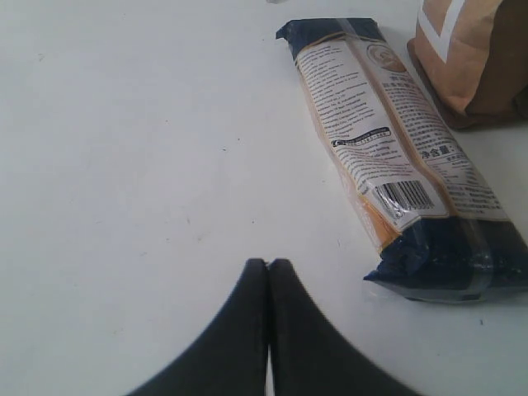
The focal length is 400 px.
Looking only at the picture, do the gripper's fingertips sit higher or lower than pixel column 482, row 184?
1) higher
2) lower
2) lower
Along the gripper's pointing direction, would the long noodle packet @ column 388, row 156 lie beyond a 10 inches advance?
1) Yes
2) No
2) No
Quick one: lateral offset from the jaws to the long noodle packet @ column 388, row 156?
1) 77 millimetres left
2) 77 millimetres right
2) 77 millimetres right
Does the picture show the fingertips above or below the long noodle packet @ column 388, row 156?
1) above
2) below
2) below
